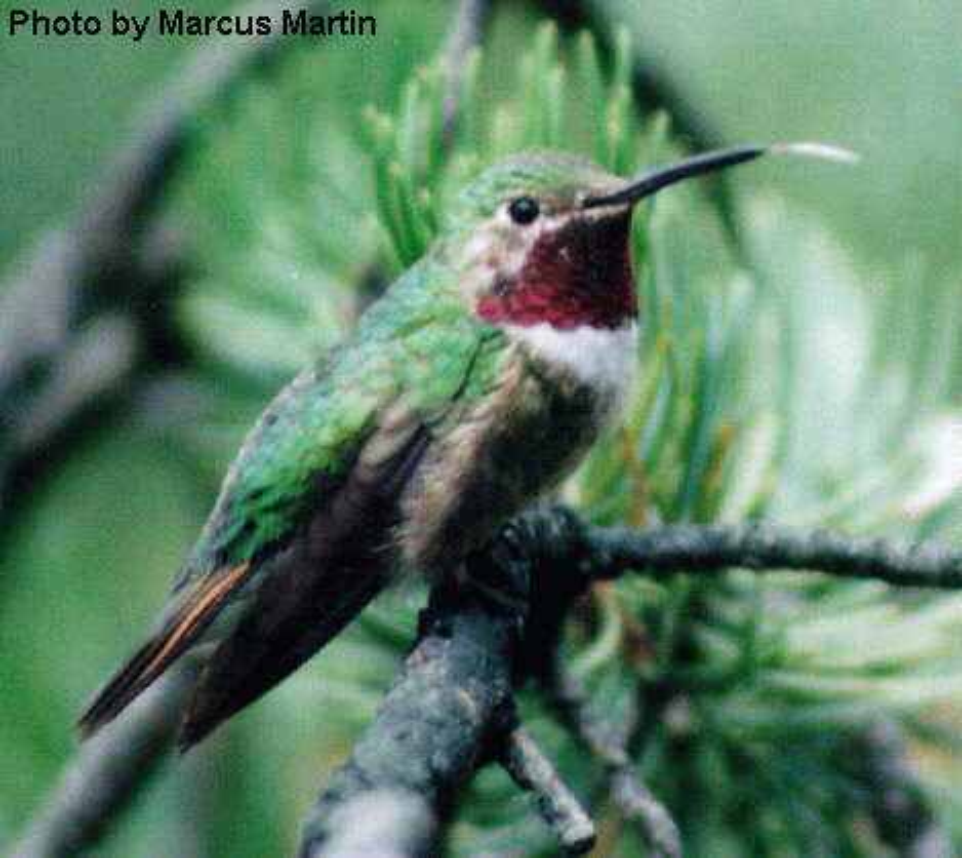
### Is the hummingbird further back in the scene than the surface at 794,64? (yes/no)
no

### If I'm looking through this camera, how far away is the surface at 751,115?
27.0 cm

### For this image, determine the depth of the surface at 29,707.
24.5 cm

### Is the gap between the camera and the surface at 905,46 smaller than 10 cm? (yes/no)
no

